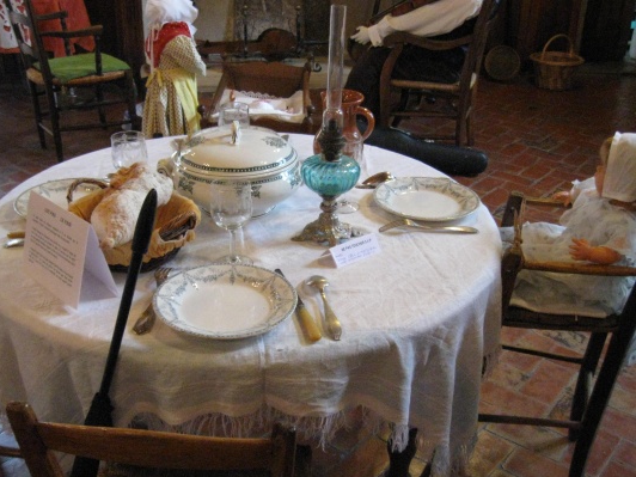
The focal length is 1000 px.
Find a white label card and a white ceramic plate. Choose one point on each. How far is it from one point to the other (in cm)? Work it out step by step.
White label card: at (65, 254), depth ~ 184.1 cm
White ceramic plate: at (225, 301), depth ~ 187.3 cm
Gap across the image ~ 30.6 cm
Depth gap = 187.3 - 184.1 = 3.2 cm
Total distance = sqrt(gap across the image**2 + depth gap**2) = sqrt(30.6**2 + 3.2**2) = 30.8 cm
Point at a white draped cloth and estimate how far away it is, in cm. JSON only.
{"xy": [277, 368], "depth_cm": 175.3}
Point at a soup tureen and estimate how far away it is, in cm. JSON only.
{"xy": [237, 165], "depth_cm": 204.9}
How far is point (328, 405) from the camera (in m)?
1.798
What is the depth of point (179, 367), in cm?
174.7
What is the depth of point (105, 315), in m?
1.843
